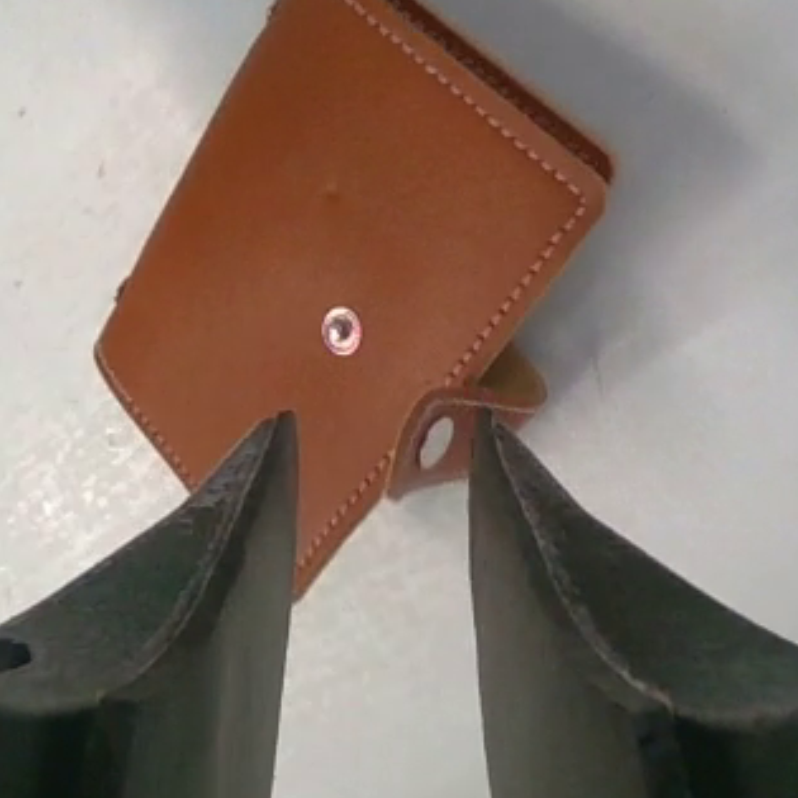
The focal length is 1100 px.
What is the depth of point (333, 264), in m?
0.20
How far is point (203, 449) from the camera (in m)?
0.22
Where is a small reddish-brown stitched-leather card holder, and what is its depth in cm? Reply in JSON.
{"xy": [386, 203], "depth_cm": 19.3}
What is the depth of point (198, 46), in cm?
23.4
